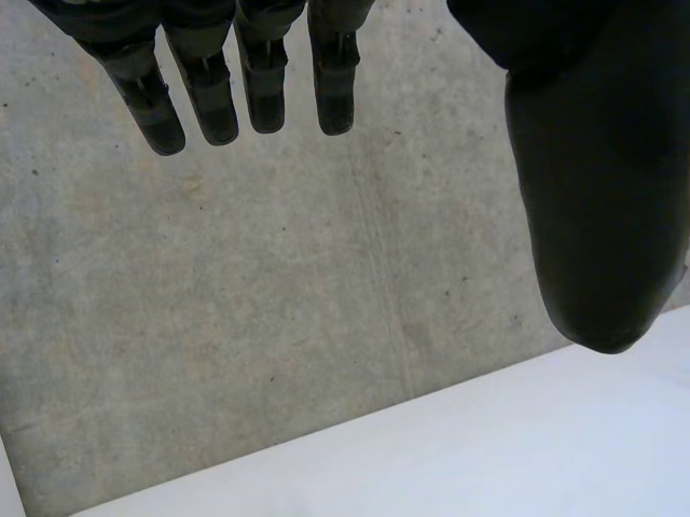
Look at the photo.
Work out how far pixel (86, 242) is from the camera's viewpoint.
58.5 centimeters.

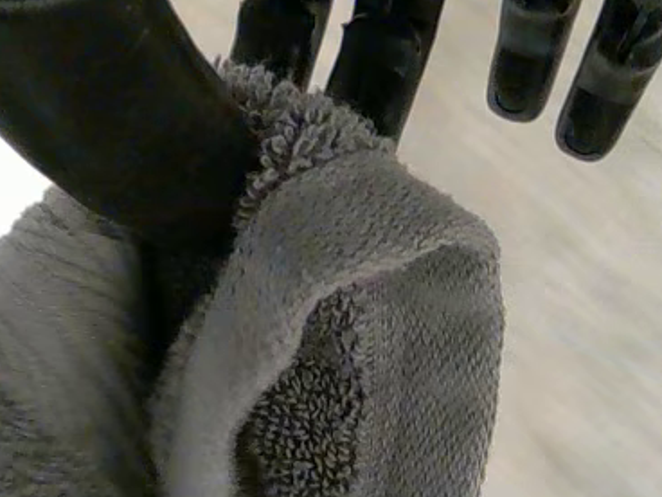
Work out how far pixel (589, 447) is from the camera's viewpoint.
55.2 centimeters.

